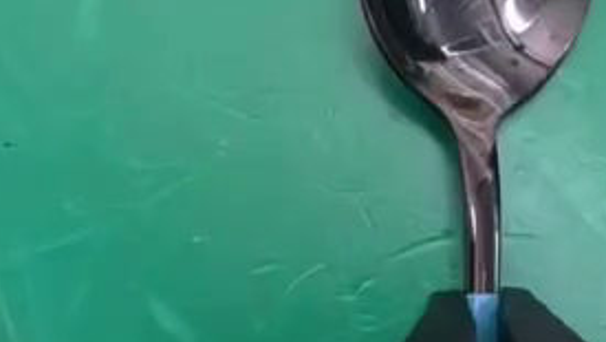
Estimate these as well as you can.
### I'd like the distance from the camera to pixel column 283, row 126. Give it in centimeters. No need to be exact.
Approximately 11 centimeters

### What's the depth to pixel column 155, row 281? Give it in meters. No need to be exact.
Approximately 0.11 meters

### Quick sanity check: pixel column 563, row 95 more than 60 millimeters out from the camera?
Yes

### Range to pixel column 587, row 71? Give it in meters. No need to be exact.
Approximately 0.11 meters

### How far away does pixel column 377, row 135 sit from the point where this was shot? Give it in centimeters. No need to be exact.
Approximately 11 centimeters

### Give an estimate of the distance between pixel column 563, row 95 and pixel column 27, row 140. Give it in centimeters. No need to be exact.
Approximately 8 centimeters

